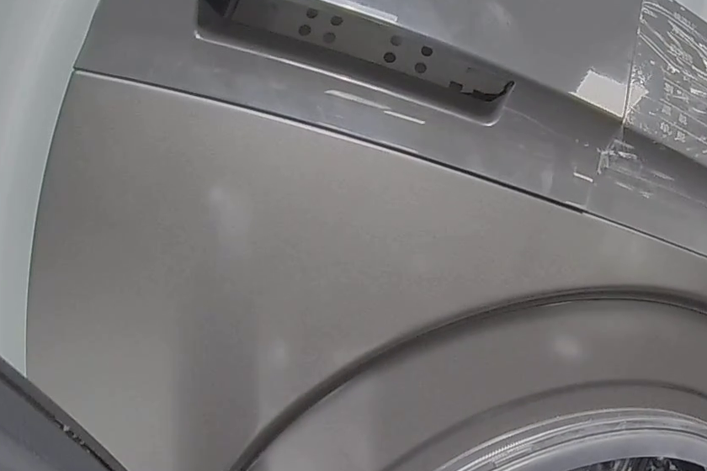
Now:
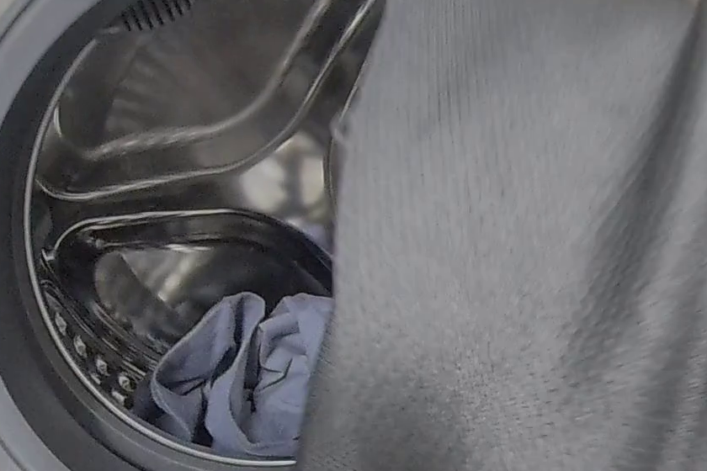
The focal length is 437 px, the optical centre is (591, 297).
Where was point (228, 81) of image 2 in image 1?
hidden
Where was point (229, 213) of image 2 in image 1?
out of view
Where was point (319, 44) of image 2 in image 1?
hidden
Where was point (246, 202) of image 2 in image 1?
hidden
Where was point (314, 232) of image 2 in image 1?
out of view
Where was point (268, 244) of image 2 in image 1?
out of view
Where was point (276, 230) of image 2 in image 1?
out of view
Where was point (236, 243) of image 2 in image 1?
out of view
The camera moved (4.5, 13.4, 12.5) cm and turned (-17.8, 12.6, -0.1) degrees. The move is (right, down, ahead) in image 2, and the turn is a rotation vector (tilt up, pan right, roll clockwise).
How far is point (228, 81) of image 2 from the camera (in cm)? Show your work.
Same point in image 1: hidden, so can't triangulate
Estimated depth ≈ 28.6 cm
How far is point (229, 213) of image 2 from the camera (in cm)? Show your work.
Same point in image 1: out of view, so can't triangulate
Estimated depth ≈ 32.7 cm
